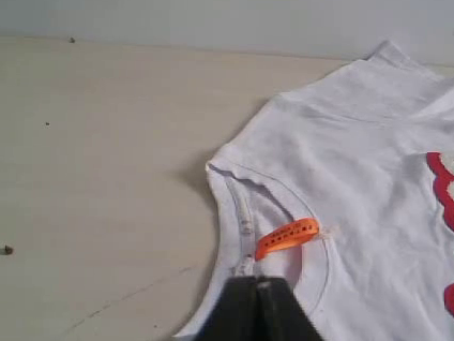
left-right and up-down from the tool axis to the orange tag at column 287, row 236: Right: 2.2 centimetres, down: 9.8 centimetres.
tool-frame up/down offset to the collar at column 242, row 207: Down: 9.8 centimetres.
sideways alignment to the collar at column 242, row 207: Left: 1.1 centimetres.
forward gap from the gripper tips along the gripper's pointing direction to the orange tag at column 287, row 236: 22.9 centimetres.
